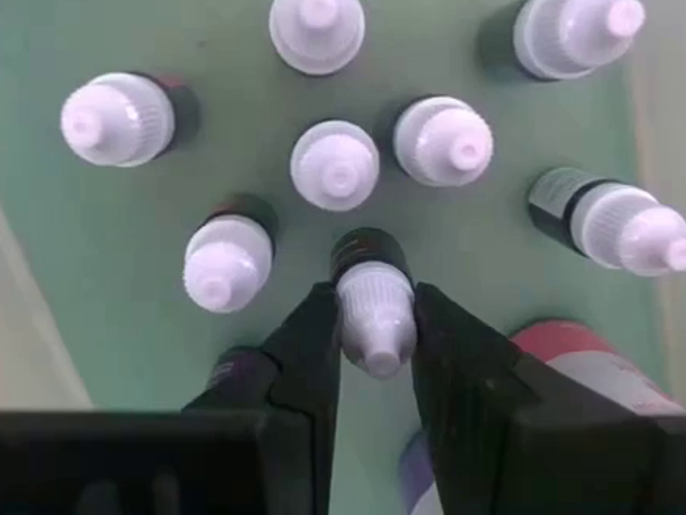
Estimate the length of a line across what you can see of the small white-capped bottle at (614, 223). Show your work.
True size: about 1.7 cm
Edge pixels: (602, 264), (626, 186)
Size in pixels = sqrt((626 - 602)^2 + (264 - 186)^2) = 82 px
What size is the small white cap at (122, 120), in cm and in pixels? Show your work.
True size: about 2.1 cm
Edge pixels: (62, 120), (173, 120)
Size in pixels = 173 - 62 = 111 px
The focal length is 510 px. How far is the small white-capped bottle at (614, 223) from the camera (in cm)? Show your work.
Distance from the camera = focal length * true size / size in pixels = 510 * 1.7 / 82 = 10.6 cm
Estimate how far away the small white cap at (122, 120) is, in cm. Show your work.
Distance from the camera = focal length * true size / size in pixels = 510 * 2.1 / 111 = 9.6 cm
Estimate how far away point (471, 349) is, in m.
0.077
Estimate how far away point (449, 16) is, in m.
0.124
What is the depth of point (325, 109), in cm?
12.9
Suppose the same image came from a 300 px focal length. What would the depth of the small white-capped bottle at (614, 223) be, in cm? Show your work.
Distance from the camera = focal length * true size / size in pixels = 300 * 1.7 / 82 = 6.2 cm
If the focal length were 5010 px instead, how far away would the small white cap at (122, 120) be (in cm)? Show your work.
Distance from the camera = focal length * true size / size in pixels = 5010 * 2.1 / 111 = 94.8 cm
